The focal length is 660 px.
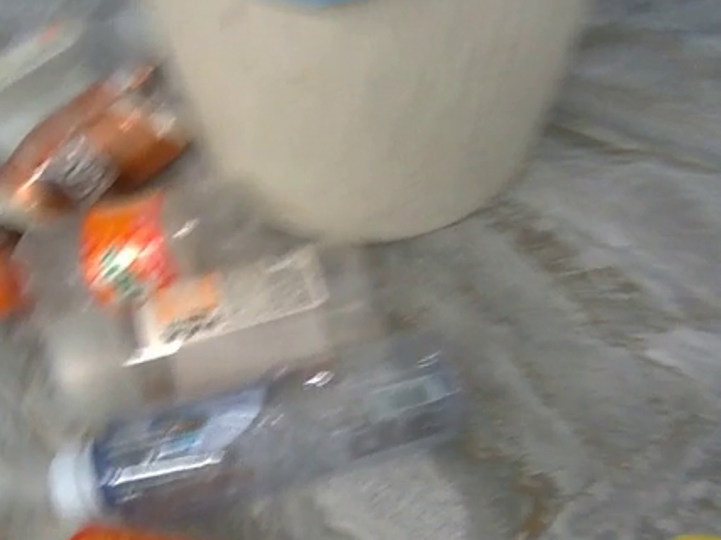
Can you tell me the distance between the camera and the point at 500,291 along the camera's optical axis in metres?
0.37

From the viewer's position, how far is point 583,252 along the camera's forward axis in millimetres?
382

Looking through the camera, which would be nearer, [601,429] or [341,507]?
[341,507]

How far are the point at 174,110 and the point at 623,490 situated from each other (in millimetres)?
311

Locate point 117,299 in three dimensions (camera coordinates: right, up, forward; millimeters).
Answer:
(-119, -14, 317)

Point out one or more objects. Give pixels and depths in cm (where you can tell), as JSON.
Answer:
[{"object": "clear blue-labelled bottle", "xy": [279, 432]}, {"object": "bin wall", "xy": [362, 105], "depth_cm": 28.6}]

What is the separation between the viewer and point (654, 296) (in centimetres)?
36.5

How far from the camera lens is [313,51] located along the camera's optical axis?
0.857ft

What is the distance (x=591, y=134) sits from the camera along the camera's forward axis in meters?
0.43

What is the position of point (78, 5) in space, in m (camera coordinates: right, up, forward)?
(-0.219, 0.205, 0.516)

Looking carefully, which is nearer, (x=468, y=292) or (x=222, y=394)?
(x=222, y=394)

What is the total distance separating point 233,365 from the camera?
12.12 inches

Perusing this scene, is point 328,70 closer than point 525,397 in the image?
Yes

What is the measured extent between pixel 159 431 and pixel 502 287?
0.20 metres

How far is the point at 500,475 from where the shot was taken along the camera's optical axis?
0.31 m

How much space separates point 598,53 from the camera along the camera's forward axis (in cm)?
47.4

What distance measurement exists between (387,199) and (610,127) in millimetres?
177

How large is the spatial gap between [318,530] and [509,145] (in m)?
0.22
